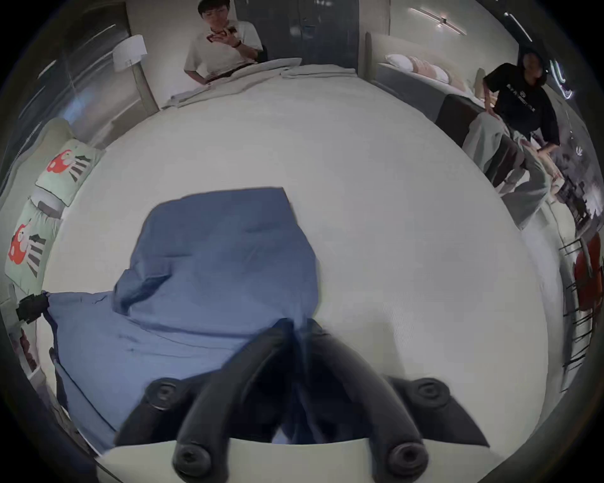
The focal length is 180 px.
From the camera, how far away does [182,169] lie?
0.228 m

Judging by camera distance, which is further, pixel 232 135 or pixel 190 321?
pixel 232 135

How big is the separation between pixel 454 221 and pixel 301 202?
0.174 m

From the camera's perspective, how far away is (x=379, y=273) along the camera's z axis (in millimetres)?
135

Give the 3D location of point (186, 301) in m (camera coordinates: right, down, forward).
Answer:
(-0.088, 0.046, 0.115)

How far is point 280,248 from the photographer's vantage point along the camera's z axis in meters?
0.133

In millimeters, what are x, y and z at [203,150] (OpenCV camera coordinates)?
(-163, -151, 247)

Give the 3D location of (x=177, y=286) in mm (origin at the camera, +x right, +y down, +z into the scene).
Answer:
(-101, 36, 120)

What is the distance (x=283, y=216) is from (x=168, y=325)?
13.2 cm

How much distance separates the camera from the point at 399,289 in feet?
0.418

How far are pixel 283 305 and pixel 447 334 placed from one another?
0.139 meters

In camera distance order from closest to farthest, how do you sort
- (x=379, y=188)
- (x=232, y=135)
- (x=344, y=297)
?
(x=344, y=297) < (x=379, y=188) < (x=232, y=135)

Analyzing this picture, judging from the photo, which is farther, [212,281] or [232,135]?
[232,135]

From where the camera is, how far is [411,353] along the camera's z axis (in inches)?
4.04

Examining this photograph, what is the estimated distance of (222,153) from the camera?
9.20 inches

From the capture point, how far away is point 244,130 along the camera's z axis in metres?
0.267

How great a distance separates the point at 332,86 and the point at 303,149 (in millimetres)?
391

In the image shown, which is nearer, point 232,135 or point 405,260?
point 405,260

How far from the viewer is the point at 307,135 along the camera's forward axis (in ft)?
0.778

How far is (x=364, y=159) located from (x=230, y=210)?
171 millimetres

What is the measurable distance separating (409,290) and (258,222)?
0.136 meters

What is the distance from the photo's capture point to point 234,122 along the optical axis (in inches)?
11.52

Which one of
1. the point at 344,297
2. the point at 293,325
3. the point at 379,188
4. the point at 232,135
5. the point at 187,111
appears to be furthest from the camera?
the point at 187,111
